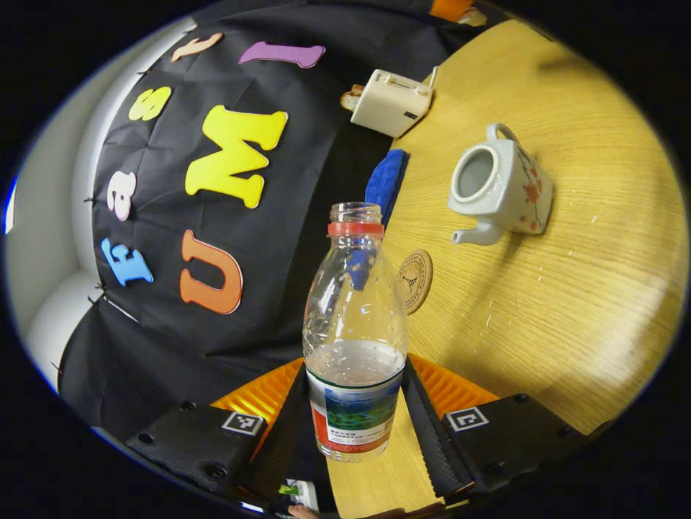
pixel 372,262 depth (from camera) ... 0.10 m
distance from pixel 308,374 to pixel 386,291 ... 0.06 m
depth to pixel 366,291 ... 0.10 m
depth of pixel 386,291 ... 0.10 m
